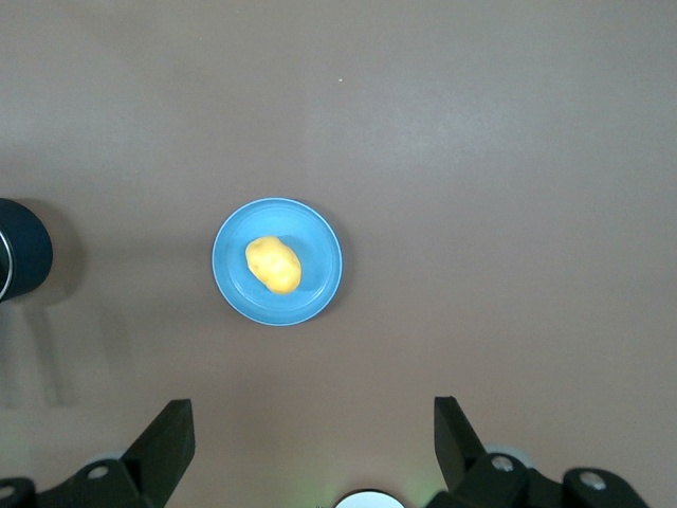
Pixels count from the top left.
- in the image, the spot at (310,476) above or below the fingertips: below
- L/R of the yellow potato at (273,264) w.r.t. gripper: left
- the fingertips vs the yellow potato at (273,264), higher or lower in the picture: lower
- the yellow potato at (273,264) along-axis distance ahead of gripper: 41.4 centimeters
